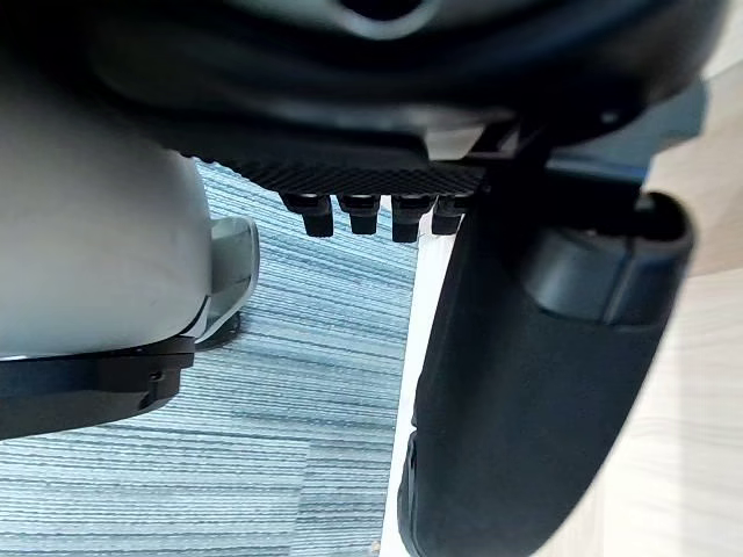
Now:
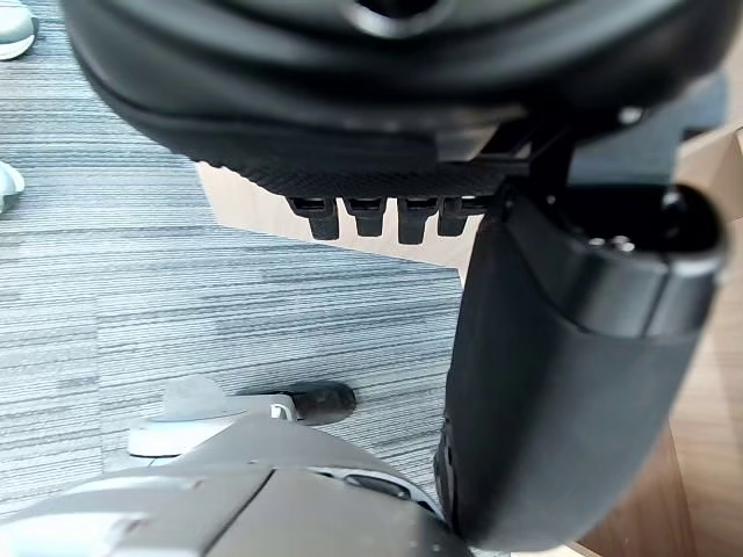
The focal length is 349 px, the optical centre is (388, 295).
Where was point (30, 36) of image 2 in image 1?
out of view
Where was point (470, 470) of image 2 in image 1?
on the gripper
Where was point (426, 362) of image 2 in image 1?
[344, 332]
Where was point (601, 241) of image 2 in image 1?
on the gripper
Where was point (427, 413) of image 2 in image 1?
[323, 396]
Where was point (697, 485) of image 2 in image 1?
out of view
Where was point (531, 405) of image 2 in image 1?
on the gripper
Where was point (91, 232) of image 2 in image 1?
out of view
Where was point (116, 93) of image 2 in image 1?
on the gripper
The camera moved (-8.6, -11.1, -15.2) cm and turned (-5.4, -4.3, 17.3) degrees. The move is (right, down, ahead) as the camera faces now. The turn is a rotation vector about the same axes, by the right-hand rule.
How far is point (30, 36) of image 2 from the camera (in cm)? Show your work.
Same point in image 1: out of view, so can't triangulate
Depth ~ 55.2 cm
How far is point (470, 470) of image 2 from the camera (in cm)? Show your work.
Same point in image 1: it moves with the camera, so can't triangulate
Depth ~ 7.2 cm
